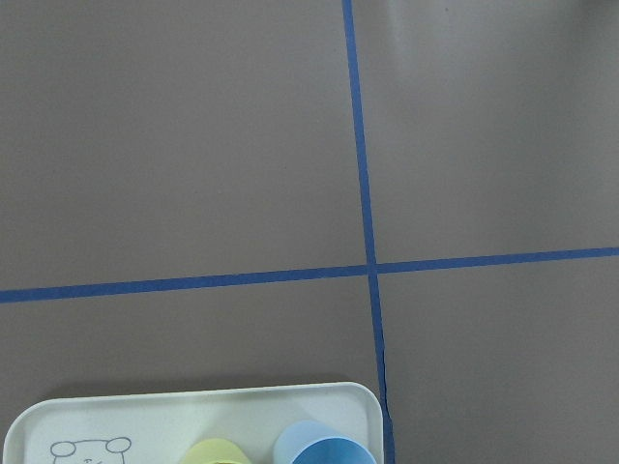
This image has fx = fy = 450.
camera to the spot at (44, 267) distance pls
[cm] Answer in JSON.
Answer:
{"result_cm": 37.1}
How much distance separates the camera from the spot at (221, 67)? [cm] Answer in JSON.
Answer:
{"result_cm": 42.9}
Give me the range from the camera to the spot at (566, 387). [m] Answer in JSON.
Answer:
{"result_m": 0.479}
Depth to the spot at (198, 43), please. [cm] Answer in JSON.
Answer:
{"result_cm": 42.6}
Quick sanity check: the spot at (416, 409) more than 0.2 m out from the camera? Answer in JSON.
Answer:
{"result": true}
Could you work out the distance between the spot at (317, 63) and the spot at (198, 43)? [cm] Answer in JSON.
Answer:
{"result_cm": 11.7}
